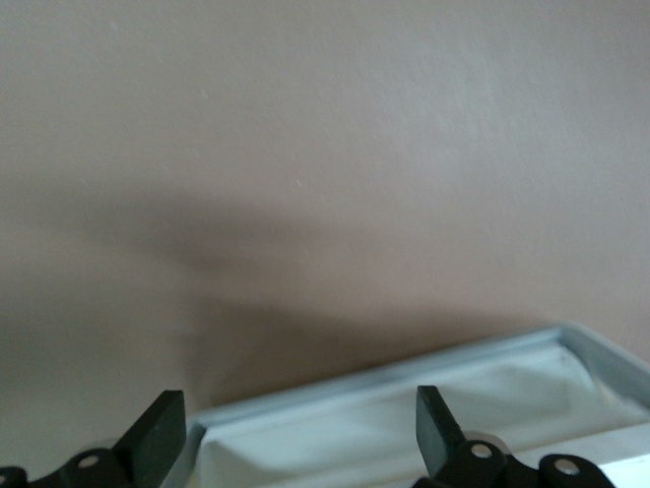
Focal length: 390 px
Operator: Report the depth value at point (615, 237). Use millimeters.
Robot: 259mm.
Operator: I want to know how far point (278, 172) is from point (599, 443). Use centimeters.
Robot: 22.4cm.
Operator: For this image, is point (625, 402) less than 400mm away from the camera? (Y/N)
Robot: Y.
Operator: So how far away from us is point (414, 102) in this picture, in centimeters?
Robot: 24.1cm.
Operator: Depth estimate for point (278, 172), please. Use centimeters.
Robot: 25.1cm.
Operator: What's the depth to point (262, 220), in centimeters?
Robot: 25.9cm.
